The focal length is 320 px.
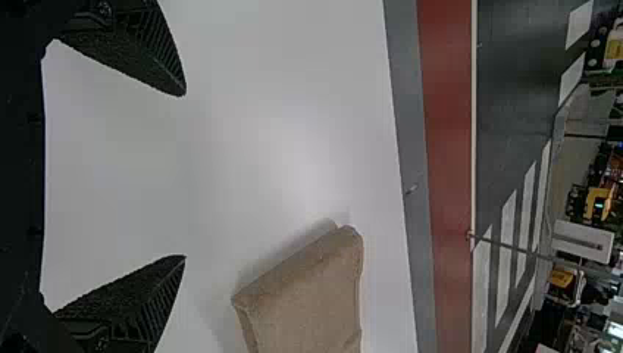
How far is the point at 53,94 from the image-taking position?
0.727 ft

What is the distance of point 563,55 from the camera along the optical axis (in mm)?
5217

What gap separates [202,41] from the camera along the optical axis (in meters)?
0.284

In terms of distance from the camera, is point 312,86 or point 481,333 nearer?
point 312,86

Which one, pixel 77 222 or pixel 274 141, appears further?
pixel 274 141

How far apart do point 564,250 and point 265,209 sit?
7.955 m

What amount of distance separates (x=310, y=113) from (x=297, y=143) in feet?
0.131

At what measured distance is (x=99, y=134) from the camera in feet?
0.800

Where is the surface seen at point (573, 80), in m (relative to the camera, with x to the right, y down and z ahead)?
(5.243, -1.900, 6.298)

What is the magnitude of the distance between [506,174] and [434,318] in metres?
2.087

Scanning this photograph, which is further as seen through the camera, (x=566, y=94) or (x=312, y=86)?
(x=566, y=94)

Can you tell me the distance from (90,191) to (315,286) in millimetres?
260

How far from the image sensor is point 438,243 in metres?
2.800

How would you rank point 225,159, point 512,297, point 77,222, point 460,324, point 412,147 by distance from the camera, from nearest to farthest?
point 77,222, point 225,159, point 412,147, point 460,324, point 512,297

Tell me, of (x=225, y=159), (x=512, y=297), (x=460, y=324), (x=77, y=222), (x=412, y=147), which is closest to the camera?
(x=77, y=222)

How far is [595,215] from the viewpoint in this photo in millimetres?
7171

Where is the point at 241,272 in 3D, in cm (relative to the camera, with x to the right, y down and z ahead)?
(-7.9, 11.0, 35.9)

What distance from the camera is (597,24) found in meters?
6.874

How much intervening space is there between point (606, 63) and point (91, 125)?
913.7cm

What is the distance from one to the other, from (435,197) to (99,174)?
2.625 metres

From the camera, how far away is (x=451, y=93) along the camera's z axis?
247.5cm

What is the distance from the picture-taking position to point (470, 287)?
3750mm

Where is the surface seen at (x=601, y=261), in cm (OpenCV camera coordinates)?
(539.7, 159.9, 586.5)
